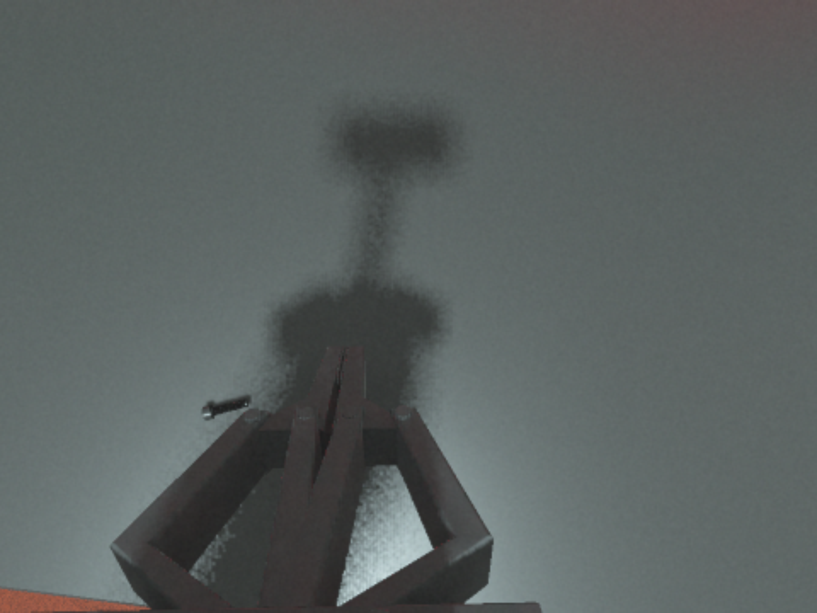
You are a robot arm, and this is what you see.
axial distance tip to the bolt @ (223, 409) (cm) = 5
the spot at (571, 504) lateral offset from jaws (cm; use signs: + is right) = 12
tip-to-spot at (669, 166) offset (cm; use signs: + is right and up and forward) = (21, 4, 18)
